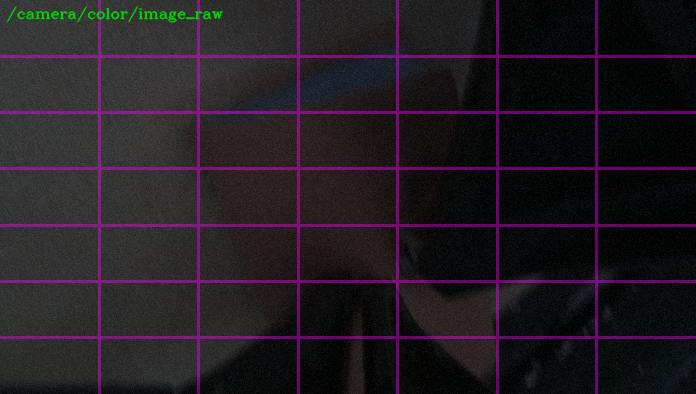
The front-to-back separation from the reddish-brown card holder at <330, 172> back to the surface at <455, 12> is 1.4 in.
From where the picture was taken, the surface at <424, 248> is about 5.7 in away.
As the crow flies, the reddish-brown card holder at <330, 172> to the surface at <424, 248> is 1.3 in.
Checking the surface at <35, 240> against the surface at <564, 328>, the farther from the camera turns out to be the surface at <564, 328>.
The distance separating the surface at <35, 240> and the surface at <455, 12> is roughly 5.6 in.
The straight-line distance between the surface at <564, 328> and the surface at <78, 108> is 8.0 in.
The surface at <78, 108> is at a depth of 5.5 in.
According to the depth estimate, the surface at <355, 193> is 5.6 in from the camera.
